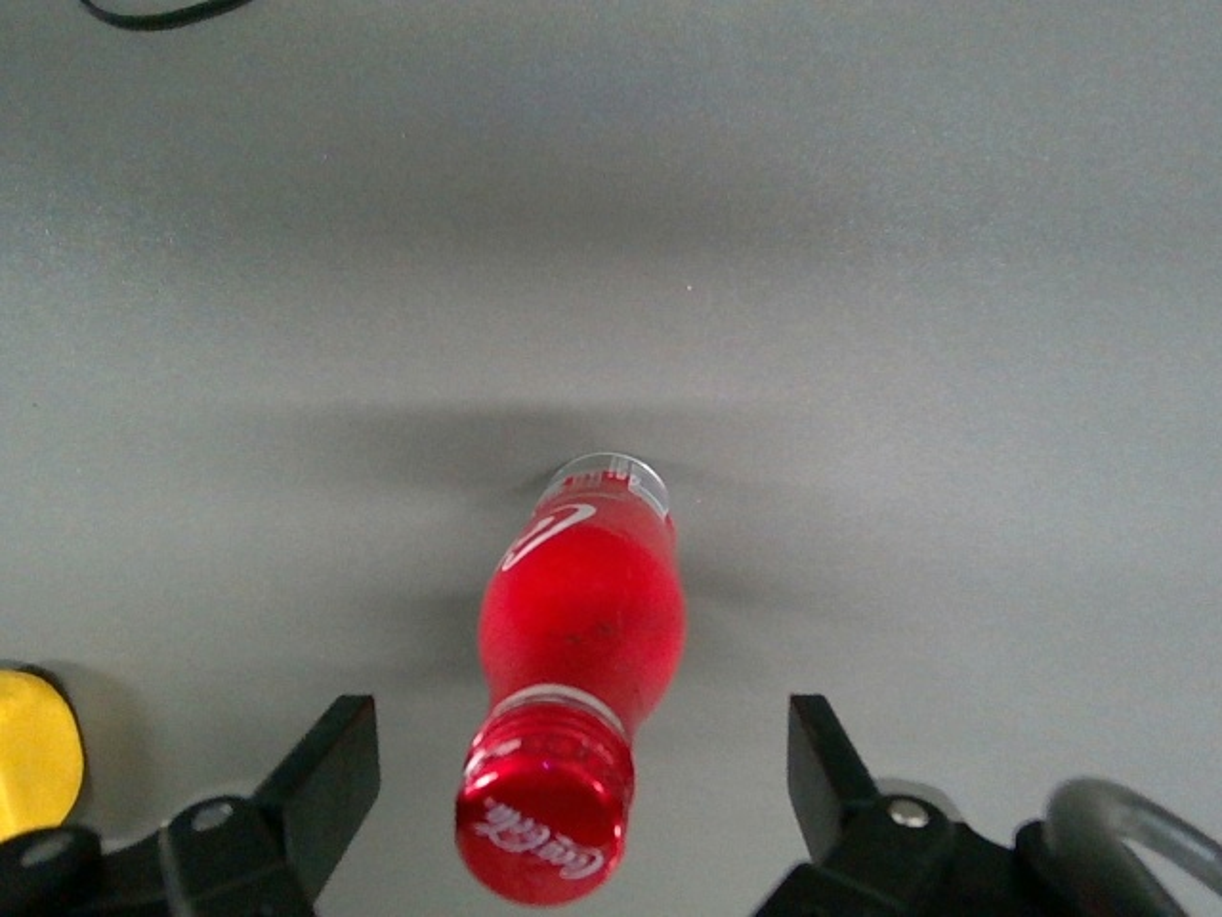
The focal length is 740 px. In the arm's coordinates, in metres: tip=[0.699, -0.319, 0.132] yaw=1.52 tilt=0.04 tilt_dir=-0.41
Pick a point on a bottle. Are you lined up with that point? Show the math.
Bottle: at (583, 625)
Where the gripper would land: (573, 712)
Error right in the picture ≈ 0.003 m
Error up in the picture ≈ 0.021 m
Picture right, in the arm's axes = (cos(yaw), sin(yaw)) = (cos(1.52), sin(1.52)) = (0.051, 0.999)
Picture up, in the arm's axes = (-sin(yaw), cos(yaw)) = (-0.999, 0.051)
Move = error right * picture right + error up * picture up = 0.003 * (0.051, 0.999) + 0.021 * (-0.999, 0.051) = (-0.021, 0.004) m
Target = tip + move = (0.699, -0.319) + (-0.021, 0.004) = (0.678, -0.315) m
Length of the move = sqrt((-0.021)^2 + 0.004^2) = 0.021 m
Lined up (within 0.02 m)? 0.021 >= 0.02, so no
